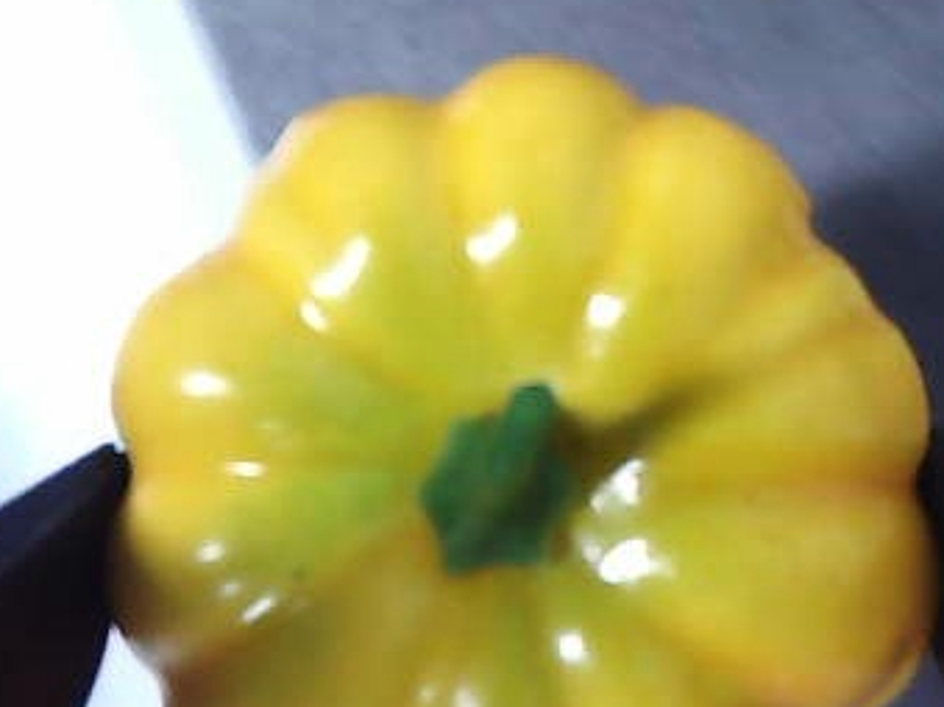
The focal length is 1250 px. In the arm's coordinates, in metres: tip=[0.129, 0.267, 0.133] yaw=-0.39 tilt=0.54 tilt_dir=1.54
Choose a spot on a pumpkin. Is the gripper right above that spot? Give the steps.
Pumpkin: at (522, 449)
Spot straight below the gripper: (524, 480)
Error right in the image ≈ 0.004 m
Error up in the image ≈ 0.005 m
Image right, in the arm's axes = (cos(yaw), sin(yaw)) = (cos(-0.39), sin(-0.39)) = (0.925, -0.380)
Image up, in the arm's axes = (-sin(yaw), cos(yaw)) = (0.380, 0.925)
Move = error right * image right + error up * image up = 0.004 * (0.925, -0.380) + 0.005 * (0.380, 0.925) = (0.006, 0.003) m
New position = tip + move = (0.129, 0.267) + (0.006, 0.003) = (0.135, 0.270) m
Distance to move = sqrt(0.006^2 + 0.003^2) = 0.007 m
Lined up (within 0.02 m)? 0.007 < 0.02, so yes
